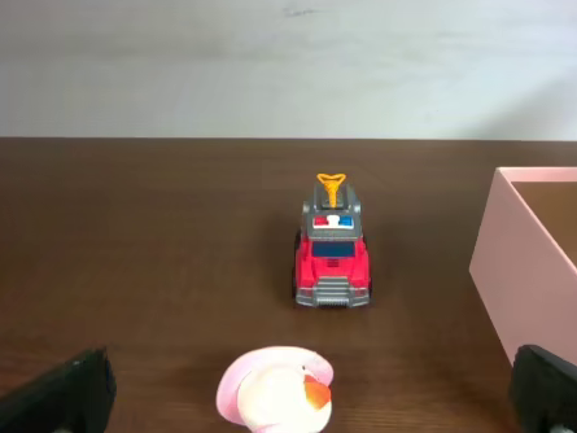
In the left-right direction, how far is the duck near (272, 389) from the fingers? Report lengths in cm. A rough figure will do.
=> left 2 cm
